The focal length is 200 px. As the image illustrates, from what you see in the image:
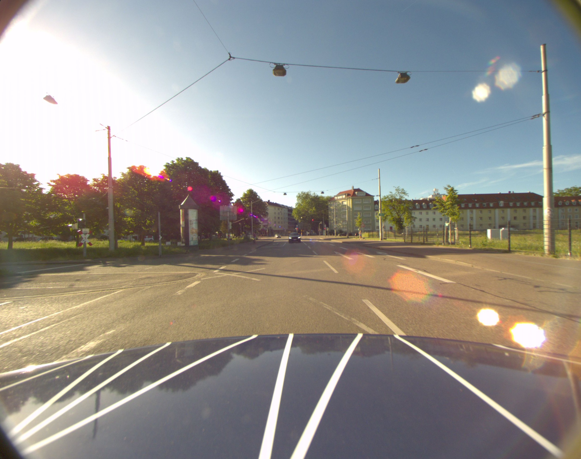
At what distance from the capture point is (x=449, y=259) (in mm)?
10708

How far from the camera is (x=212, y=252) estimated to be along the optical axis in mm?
19213

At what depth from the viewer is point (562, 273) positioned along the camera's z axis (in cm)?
722

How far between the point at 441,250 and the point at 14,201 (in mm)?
38036

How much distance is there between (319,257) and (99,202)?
75.3ft

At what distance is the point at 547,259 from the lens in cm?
959

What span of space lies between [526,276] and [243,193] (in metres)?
61.7

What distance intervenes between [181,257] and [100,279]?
297 inches

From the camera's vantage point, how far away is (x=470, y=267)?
876 cm

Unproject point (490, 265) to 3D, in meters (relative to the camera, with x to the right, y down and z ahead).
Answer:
(8.63, 1.46, 8.86)

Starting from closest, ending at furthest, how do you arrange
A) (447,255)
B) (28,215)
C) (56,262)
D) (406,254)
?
(447,255) < (406,254) < (56,262) < (28,215)

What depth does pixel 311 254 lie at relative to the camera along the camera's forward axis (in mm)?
14449

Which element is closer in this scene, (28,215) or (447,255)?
(447,255)

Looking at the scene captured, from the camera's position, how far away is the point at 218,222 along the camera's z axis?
37.9 m

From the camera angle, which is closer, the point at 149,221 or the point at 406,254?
the point at 406,254

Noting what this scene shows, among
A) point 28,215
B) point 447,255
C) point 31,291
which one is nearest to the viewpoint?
point 31,291

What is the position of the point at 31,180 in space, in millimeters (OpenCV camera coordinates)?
(-34763, -6810, 27241)

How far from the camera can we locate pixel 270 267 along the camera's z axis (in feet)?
31.3

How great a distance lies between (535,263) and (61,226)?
4191 centimetres

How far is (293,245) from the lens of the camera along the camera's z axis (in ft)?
85.5

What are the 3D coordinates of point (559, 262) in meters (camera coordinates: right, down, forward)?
(11.90, 1.34, 9.05)

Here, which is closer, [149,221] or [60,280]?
[60,280]

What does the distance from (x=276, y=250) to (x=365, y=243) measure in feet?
41.8
